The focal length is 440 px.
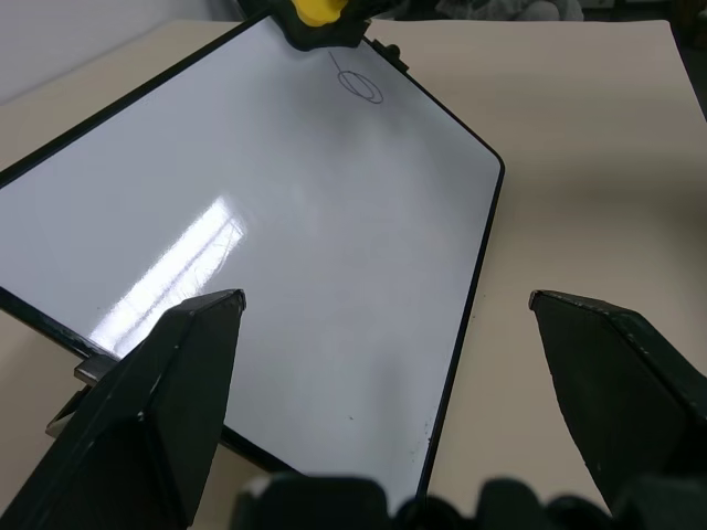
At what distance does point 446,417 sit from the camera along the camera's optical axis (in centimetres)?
20.4

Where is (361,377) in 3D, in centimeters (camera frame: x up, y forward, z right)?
(-4.5, 18.2, 0.3)

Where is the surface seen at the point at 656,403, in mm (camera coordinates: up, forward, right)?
(-20, 63, 45)

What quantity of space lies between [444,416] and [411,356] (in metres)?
0.032

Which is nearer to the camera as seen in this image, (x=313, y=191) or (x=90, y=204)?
(x=90, y=204)

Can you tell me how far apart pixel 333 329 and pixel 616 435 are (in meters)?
0.124

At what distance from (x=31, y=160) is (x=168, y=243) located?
0.050m

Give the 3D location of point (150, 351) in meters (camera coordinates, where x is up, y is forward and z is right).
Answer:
(-0.013, 0.067, -0.032)

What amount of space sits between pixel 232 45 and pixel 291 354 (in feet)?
0.511

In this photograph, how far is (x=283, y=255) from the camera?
0.184 metres

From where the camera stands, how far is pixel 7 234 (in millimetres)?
125

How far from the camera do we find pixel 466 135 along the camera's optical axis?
316mm

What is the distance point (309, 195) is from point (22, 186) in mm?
111

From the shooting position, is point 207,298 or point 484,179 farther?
point 484,179

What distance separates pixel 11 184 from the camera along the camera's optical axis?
0.433 feet

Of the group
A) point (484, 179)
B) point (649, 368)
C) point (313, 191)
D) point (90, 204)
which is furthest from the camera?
point (484, 179)

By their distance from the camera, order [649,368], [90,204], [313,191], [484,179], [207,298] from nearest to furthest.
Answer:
1. [649,368]
2. [207,298]
3. [90,204]
4. [313,191]
5. [484,179]

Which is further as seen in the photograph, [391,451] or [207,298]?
[391,451]

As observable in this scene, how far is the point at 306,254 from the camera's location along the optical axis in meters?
0.192

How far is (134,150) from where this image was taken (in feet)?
0.535

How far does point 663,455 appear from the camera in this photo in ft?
0.206

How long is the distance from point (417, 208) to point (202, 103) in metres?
0.125

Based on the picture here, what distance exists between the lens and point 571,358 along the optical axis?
0.086 m
